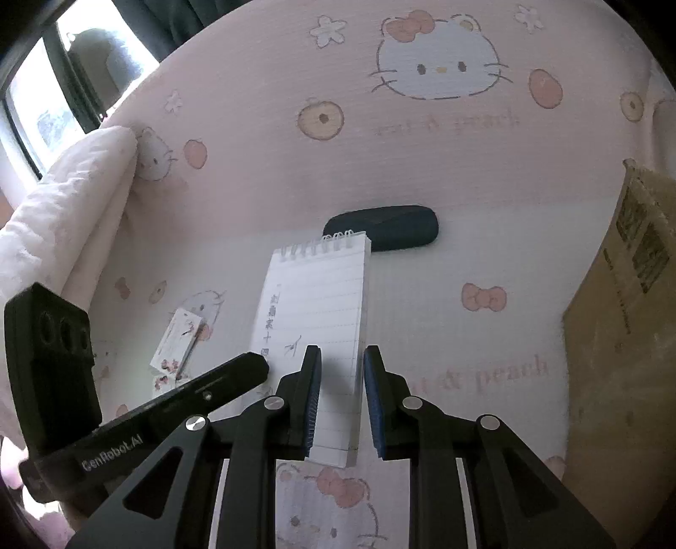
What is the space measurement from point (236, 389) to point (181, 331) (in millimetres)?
303

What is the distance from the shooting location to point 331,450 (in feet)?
0.333

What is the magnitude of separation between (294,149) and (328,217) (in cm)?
12.1

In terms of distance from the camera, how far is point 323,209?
396 mm

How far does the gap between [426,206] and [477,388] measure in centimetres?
25.9

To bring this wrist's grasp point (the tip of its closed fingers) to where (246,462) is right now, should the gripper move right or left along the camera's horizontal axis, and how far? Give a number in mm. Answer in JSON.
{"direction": "left", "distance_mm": 23}

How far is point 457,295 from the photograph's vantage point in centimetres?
26.8

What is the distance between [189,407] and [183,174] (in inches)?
19.25

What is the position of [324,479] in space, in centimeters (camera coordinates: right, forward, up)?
(-1.4, 19.4, -18.6)

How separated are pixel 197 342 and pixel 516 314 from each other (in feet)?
1.384

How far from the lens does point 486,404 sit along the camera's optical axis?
193 millimetres

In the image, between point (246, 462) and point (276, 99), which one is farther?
point (276, 99)

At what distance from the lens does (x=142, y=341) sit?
1.243 ft

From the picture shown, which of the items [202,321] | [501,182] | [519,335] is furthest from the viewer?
[202,321]

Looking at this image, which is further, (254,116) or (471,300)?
(254,116)

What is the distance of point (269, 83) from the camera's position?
297 millimetres

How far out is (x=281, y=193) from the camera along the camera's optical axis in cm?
40.0

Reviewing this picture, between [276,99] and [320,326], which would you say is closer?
[320,326]

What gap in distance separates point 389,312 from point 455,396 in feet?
0.384

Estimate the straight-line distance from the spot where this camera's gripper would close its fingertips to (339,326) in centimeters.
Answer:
1.6

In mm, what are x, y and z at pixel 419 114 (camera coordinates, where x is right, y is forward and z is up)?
(110, 289, 231)

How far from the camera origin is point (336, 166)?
0.357 m

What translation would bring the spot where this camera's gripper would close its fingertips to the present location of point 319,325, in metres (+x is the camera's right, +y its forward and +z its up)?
(-0.011, 0.001, 0.015)

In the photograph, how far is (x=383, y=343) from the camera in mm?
264

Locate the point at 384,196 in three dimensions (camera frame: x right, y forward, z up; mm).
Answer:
(66, 363, 127)

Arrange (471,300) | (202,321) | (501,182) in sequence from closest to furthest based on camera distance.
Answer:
(471,300), (501,182), (202,321)

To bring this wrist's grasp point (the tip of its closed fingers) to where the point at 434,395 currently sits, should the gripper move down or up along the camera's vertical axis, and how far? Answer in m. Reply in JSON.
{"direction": "down", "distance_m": 0.070}
